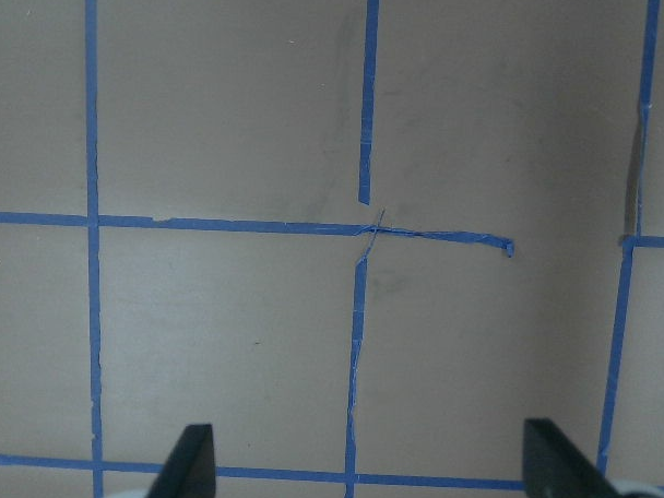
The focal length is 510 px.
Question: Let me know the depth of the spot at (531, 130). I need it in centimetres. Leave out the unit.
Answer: 43.8

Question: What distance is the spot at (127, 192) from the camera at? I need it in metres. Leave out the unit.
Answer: 0.450

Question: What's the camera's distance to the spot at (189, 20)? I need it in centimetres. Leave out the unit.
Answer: 43.1

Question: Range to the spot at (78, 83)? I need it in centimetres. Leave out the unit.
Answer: 43.9

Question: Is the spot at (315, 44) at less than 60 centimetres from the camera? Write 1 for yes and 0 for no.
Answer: 1

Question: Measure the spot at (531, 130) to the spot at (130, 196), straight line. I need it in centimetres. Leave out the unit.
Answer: 35.6

